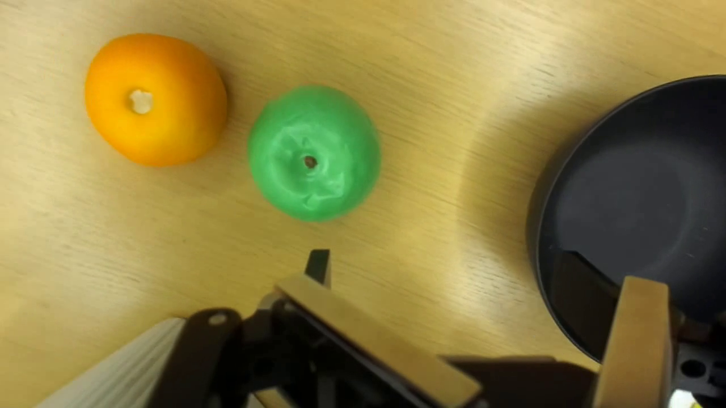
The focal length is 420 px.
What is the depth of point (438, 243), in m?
0.30
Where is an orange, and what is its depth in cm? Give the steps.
Position in the image: (155, 86)
Endpoints: (155, 34), (155, 165)
Apparent size = 165 - 34 = 131 px
True size ≈ 7.4 cm
Distance = focal length × true size / apparent size = 420 × 7.4 / 131 = 23.7 cm
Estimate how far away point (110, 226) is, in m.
0.31
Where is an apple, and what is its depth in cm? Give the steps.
Position in the image: (313, 148)
Endpoints: (284, 95), (344, 214)
Apparent size = √((344 - 284)² + (214 - 95)²) = 133 px
True size ≈ 7.3 cm
Distance = focal length × true size / apparent size = 420 × 7.3 / 133 = 23.1 cm
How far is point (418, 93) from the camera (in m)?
0.28
